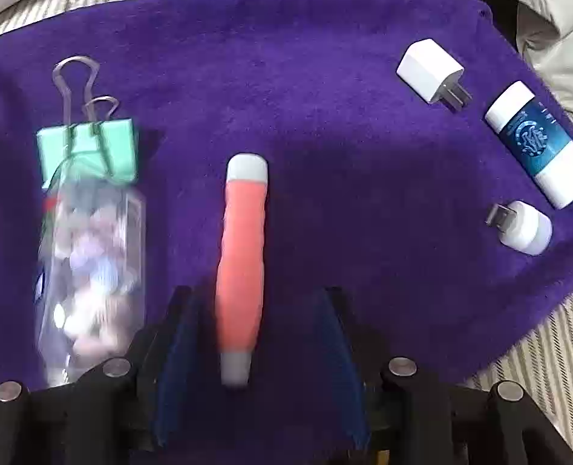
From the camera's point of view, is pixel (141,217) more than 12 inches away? No.
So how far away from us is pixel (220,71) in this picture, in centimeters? About 18.0 centimeters.
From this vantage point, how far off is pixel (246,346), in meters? About 0.119 meters.
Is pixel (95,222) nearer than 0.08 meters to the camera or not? No.
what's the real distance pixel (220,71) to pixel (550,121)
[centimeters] About 19.2 centimeters.
